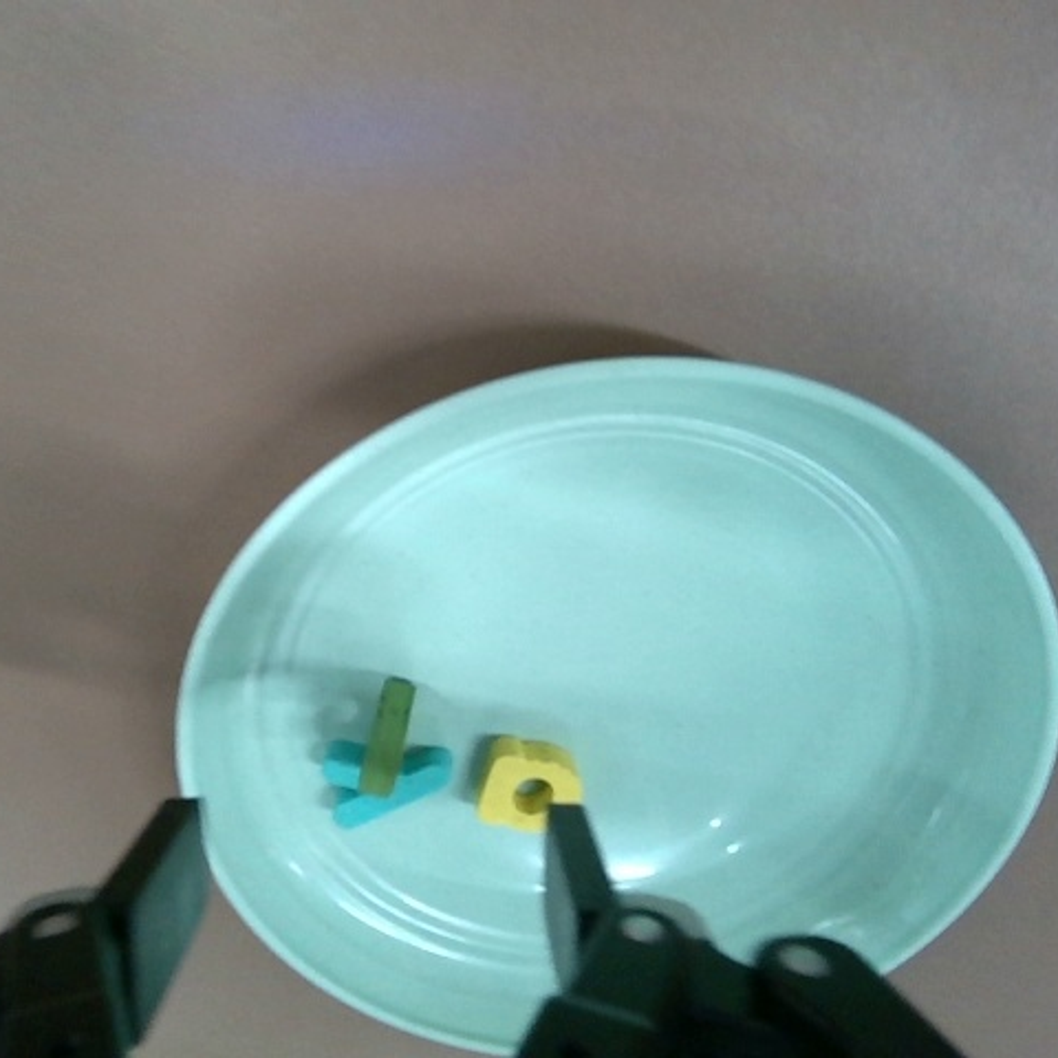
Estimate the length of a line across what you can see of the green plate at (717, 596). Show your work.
Real span ≈ 19.0 cm
Edges: (182, 785), (1053, 598)
Apparent span = √((1053 − 182)² + (785 − 598)²) = 891 px
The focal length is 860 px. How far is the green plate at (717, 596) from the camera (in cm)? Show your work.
Distance from the camera = focal length × real span ÷ apparent span = 860 × 19.0 ÷ 891 = 18.3 cm
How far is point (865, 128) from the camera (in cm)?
16.1
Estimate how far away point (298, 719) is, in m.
0.210
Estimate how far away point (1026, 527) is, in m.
0.197
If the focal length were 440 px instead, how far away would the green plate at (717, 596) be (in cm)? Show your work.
Distance from the camera = focal length × real span ÷ apparent span = 440 × 19.0 ÷ 891 = 9.4 cm
